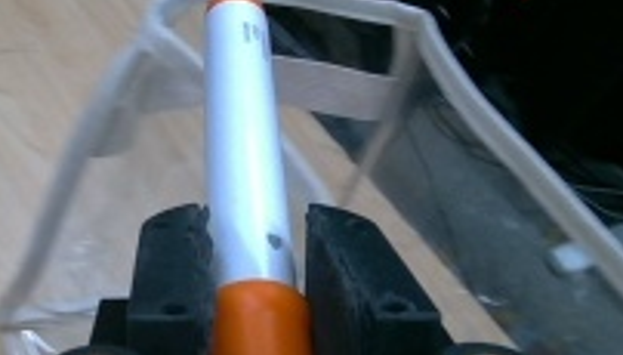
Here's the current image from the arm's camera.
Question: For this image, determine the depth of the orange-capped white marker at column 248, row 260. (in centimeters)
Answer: It's about 11.1 centimeters away.

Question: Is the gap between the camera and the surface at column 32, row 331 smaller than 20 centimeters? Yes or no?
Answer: no

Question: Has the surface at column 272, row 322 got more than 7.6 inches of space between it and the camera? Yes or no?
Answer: no

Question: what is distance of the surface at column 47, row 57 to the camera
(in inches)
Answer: That's 19.9 inches.

